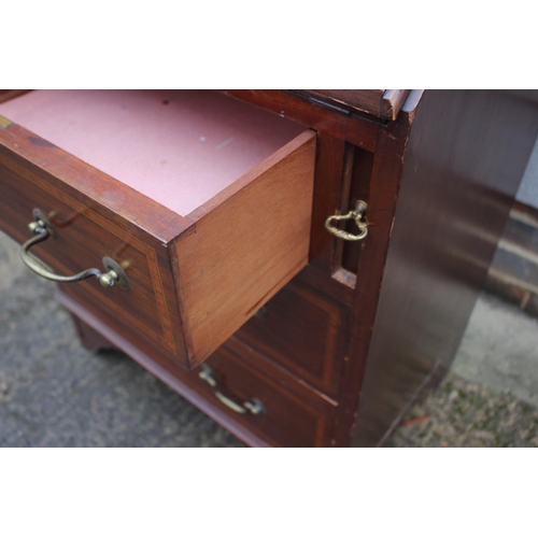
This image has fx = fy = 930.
Input: Say the depth of the brass hardware at 48,274. Measure in centimetres.
Output: 82.7
Input: Please verify whether the lens is less than 33 cm from point 188,240.
Output: no
Input: Depth estimate for point 395,161, please. Measure in centimetres.
Output: 80.0
Input: Could you estimate how far point 187,202 is from the camera (centimetres)?
Output: 81.7
Input: How far back from the lens is point 345,170 (centimetres)?
Output: 84.9
